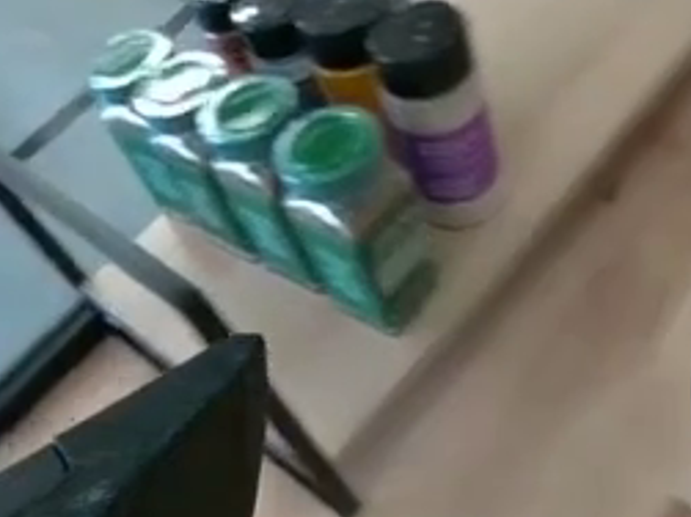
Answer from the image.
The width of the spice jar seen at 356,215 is 0.052 metres.
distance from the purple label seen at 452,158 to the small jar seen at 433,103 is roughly 0.035 metres
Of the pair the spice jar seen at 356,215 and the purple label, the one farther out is the purple label.
